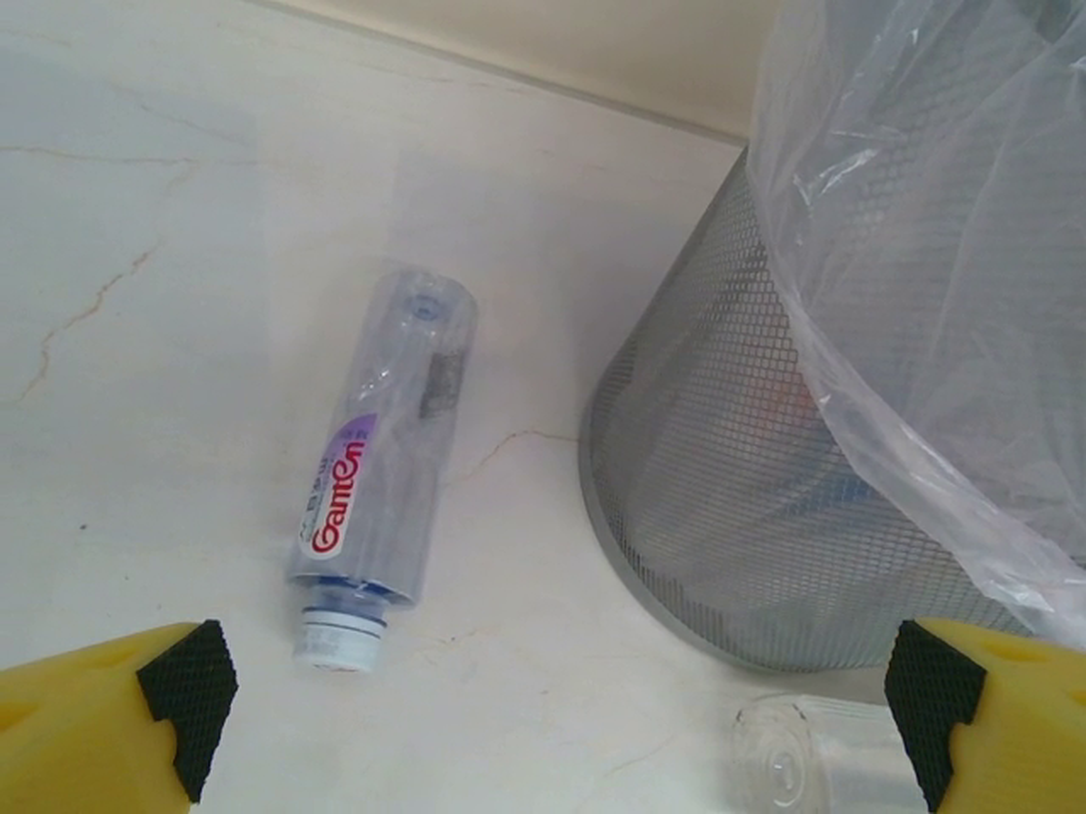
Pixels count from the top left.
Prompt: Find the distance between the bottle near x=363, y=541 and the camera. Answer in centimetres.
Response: 25.7 cm

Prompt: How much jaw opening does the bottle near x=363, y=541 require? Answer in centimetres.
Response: 5.2 cm

